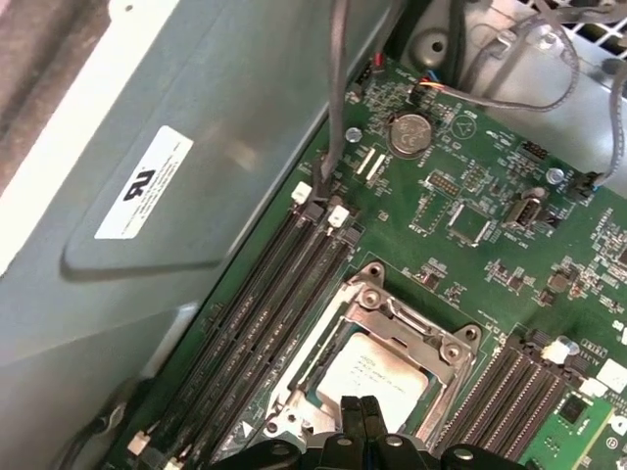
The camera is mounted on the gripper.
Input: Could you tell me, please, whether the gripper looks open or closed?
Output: Closed
Input: need distance the chip located at (377, 370) to the board located at (470, 196)
[cm]
Output: roughly 9.6cm
Input: Distance of the board located at (470, 196) from the lens in cm?
Output: It's 19.3cm away.
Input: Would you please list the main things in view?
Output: Circuit board, processor, memory slots, coin battery, cables, metal case, white label, black gripper
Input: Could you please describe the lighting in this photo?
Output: Bright enough to see clearly
